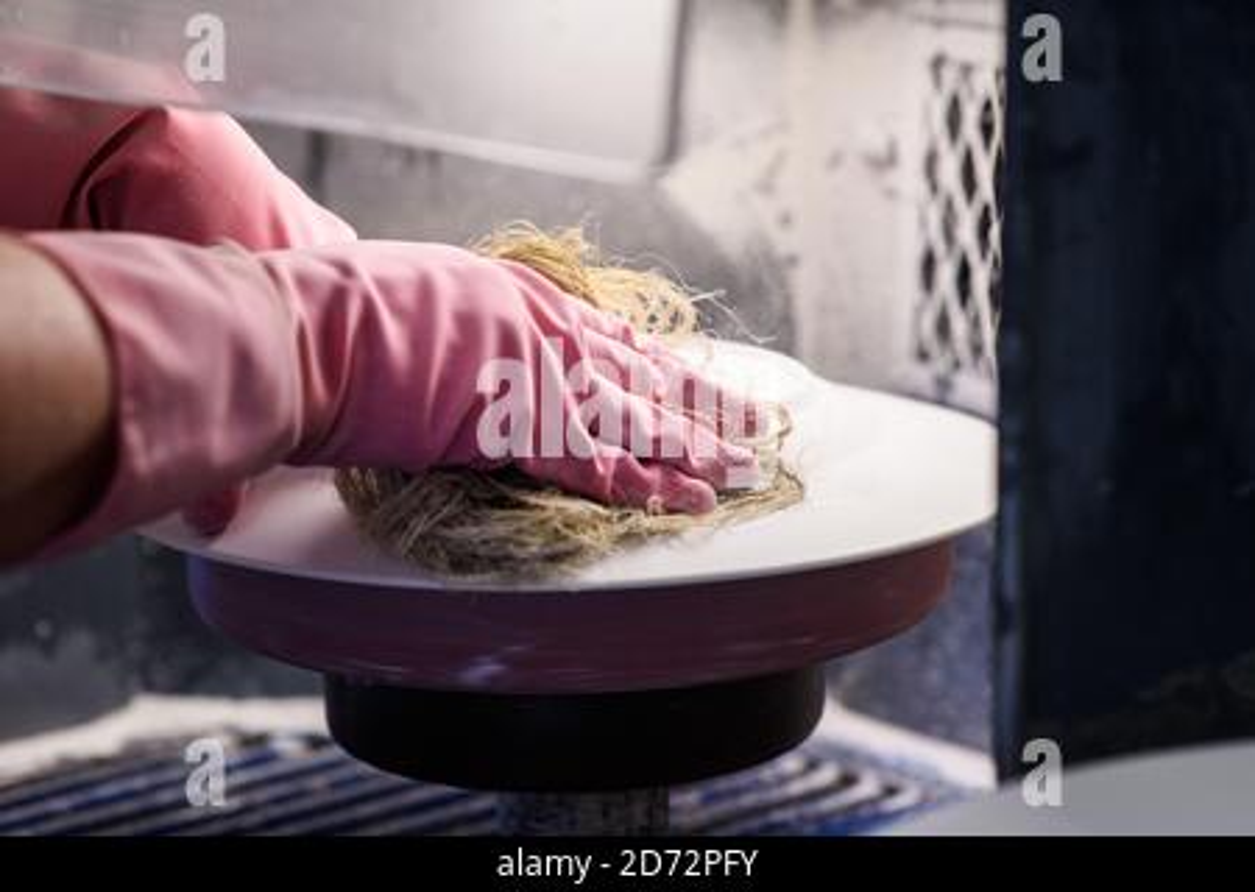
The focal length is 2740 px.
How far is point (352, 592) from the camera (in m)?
0.934
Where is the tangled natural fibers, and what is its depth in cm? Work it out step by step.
Location: (525, 503)
Endpoints: (408, 558), (693, 330)
Span in the image = sqrt((693 - 408)**2 + (558 - 330)**2) = 365 px
Physical span ~ 12.6 cm
Distance from the camera = focal length * physical span / span in the image = 2740 * 12.6 / 365 = 94.6 cm
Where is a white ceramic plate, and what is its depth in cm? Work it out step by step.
Location: (829, 528)
Endpoints: (151, 536), (988, 461)
Span in the image = sqrt((988 - 151)**2 + (536 - 461)**2) = 840 px
Physical span ~ 30.4 cm
Distance from the camera = focal length * physical span / span in the image = 2740 * 30.4 / 840 = 99.2 cm
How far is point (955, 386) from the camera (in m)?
1.497
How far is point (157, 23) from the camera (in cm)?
93.2
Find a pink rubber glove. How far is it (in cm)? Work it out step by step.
Location: (355, 369)
Endpoints: (26, 241), (729, 402)
Span in the image = sqrt((729 - 26)**2 + (402 - 241)**2) = 721 px
Physical span ~ 23.4 cm
Distance from the camera = focal length * physical span / span in the image = 2740 * 23.4 / 721 = 88.9 cm
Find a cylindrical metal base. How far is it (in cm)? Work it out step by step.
Location: (575, 734)
Endpoints: (336, 734), (815, 723)
Span in the image = sqrt((815 - 336)**2 + (734 - 723)**2) = 479 px
Physical span ~ 17.3 cm
Distance from the camera = focal length * physical span / span in the image = 2740 * 17.3 / 479 = 99.0 cm
